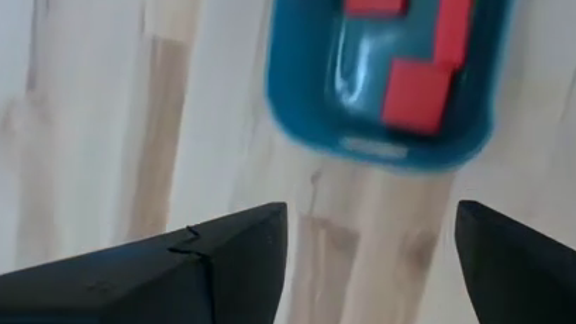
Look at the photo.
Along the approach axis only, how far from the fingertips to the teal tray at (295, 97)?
5.1 inches
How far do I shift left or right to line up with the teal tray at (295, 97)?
left: 1.1 inches
